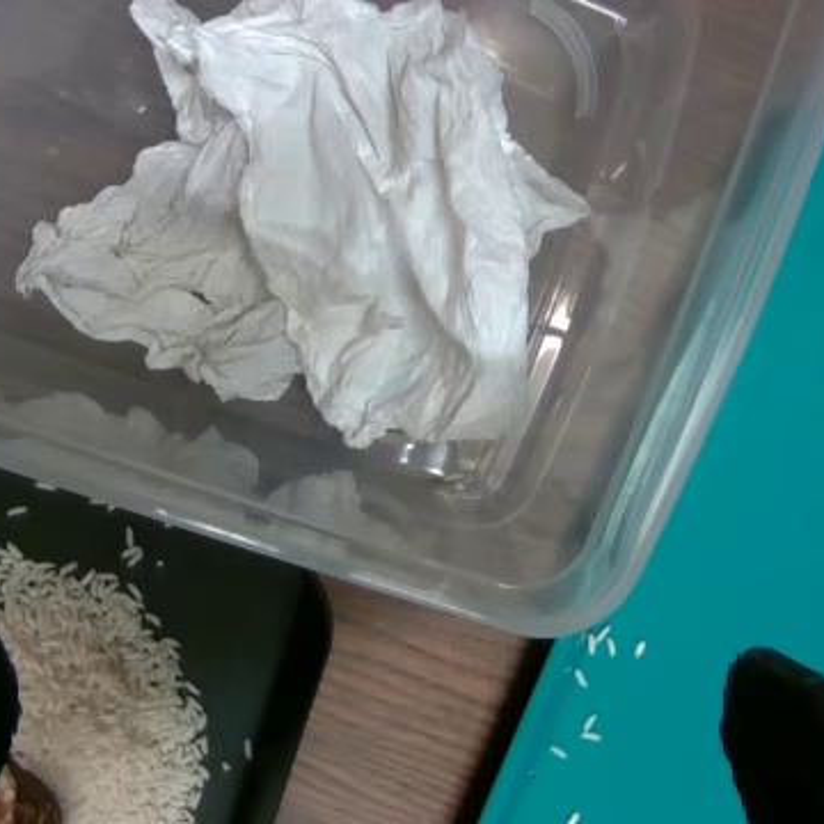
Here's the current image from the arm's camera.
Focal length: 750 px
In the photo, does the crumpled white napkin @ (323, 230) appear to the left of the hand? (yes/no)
yes
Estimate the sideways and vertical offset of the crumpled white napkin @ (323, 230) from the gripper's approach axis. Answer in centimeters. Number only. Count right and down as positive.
(-1.3, -2.7)
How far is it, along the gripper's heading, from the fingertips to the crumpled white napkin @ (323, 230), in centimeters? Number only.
14.1
